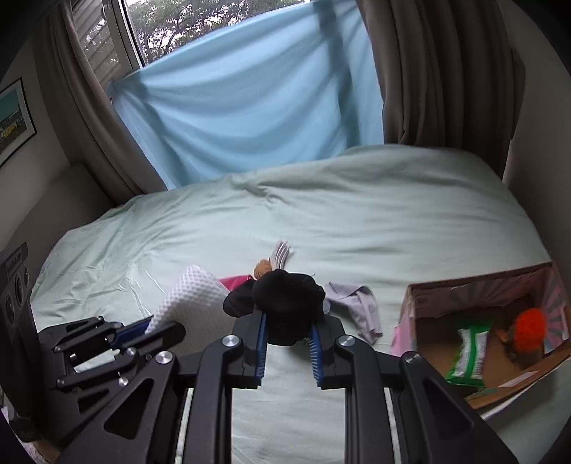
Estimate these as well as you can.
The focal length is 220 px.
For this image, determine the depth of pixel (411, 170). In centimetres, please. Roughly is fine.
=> 50
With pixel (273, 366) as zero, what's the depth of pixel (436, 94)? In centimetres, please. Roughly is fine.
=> 14
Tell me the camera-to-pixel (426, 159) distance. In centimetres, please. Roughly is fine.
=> 49
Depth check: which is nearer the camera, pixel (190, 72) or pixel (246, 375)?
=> pixel (246, 375)
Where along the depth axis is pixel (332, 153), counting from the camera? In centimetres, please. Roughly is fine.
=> 91
